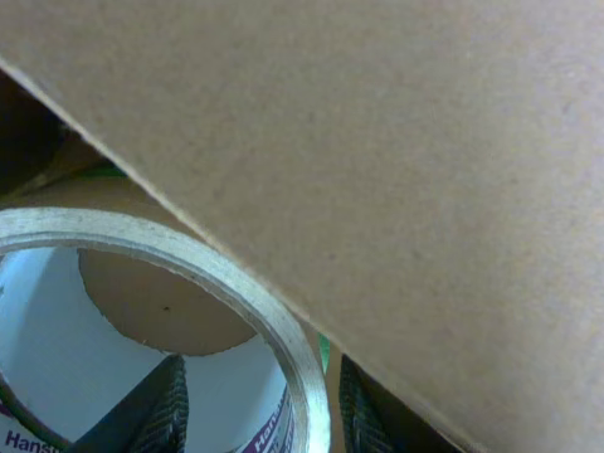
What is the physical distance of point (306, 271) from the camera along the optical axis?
6.5 centimetres

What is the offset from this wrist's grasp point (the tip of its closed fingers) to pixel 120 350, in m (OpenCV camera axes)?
(-0.059, 0.012, 0.052)

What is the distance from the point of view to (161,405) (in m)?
0.070

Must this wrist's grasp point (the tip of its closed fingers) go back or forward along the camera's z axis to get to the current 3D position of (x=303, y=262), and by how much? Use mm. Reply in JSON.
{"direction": "back", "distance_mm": 30}

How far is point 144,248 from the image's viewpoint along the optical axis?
0.069 m

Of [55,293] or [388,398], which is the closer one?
[388,398]

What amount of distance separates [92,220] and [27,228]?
0.012m

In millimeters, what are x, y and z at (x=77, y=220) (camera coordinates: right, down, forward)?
(-39, -1, 67)

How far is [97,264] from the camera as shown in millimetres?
144

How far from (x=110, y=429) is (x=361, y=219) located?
0.164 ft

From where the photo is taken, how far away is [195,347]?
158 mm

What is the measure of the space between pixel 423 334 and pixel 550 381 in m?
0.026

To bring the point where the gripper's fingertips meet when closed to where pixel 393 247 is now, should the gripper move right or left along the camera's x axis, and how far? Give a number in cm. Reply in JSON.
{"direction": "right", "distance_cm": 2.3}

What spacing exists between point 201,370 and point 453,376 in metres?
0.108

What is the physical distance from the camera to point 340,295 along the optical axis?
6.6cm

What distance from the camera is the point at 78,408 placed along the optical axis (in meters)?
0.118

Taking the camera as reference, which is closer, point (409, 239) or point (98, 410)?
point (409, 239)

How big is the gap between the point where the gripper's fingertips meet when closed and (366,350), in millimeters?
36

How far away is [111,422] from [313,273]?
0.039 m

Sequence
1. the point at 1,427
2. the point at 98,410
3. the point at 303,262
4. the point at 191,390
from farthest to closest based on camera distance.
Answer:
the point at 191,390 → the point at 98,410 → the point at 1,427 → the point at 303,262

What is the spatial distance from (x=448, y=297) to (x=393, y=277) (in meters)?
0.010

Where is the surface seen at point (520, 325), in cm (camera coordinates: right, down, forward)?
(3.7, 1.7, 7.3)

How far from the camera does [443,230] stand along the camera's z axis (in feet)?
0.227

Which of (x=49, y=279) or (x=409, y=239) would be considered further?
(x=49, y=279)

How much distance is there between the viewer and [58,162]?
12.6cm

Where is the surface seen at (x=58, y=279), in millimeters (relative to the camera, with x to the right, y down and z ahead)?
(-81, 18, 129)

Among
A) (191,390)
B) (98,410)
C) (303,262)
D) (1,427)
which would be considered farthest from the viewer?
(191,390)
